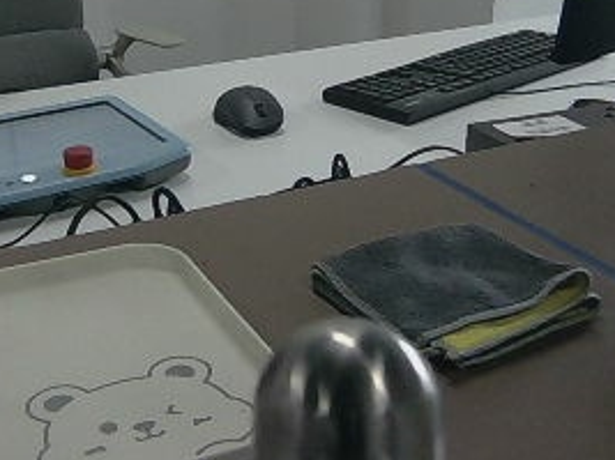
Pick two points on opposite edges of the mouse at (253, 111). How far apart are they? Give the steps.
Real size ≈ 8.1 cm
Edges: (215, 111), (282, 111)
Apparent size = 282 - 215 = 67 px
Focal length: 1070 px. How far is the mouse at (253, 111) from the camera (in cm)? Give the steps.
Depth = focal length · real size / apparent size = 1070 · 8.1 / 67 = 129.4 cm
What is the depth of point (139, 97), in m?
1.39
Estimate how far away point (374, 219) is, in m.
0.73
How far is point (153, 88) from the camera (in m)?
1.42
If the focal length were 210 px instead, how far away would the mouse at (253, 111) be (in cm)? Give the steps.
Depth = focal length · real size / apparent size = 210 · 8.1 / 67 = 25.4 cm
